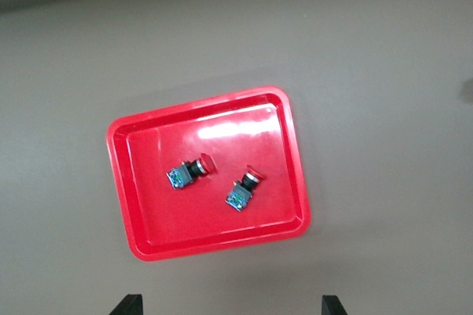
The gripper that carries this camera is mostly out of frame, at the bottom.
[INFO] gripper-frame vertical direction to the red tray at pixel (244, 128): up
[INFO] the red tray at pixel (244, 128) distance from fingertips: 41.8cm
